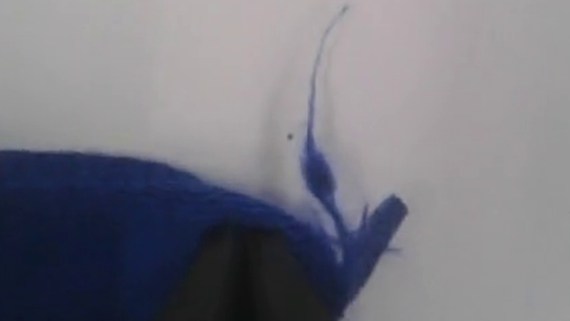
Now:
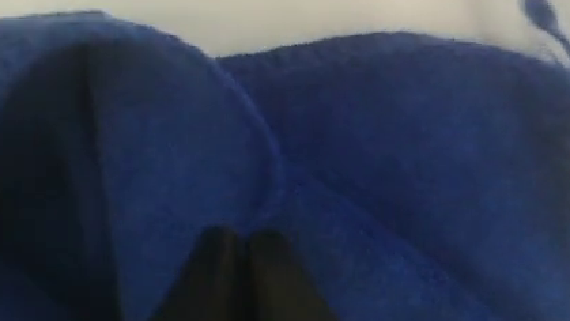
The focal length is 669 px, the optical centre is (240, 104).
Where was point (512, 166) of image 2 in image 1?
out of view
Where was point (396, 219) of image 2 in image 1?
out of view
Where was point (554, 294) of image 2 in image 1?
out of view
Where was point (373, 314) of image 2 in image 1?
out of view
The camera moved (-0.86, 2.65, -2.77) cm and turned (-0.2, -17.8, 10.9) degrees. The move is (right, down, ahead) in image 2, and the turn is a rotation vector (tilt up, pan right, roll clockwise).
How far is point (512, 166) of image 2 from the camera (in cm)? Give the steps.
In image 1: out of view, so can't triangulate
Depth by eye ≈ 14.5 cm
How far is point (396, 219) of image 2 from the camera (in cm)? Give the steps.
In image 1: out of view, so can't triangulate
Depth by eye ≈ 15.1 cm
